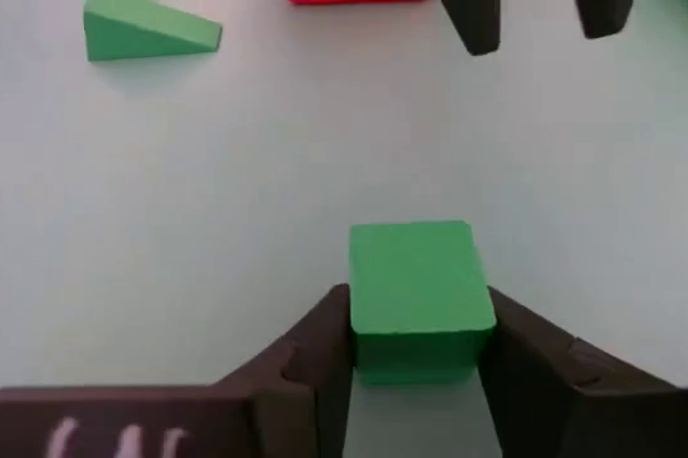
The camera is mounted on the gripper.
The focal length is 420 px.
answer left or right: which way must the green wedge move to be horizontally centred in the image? Right.
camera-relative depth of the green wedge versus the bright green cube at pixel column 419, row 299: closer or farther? Farther.
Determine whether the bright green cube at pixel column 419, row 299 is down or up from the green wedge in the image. Down.
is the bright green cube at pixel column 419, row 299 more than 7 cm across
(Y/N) N.
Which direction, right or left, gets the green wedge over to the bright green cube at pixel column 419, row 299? Right.
